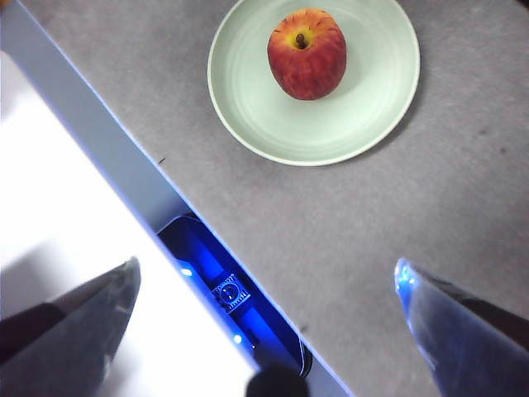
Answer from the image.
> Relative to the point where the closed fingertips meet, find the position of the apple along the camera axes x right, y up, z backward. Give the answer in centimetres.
(2.9, 14.4, -17.5)
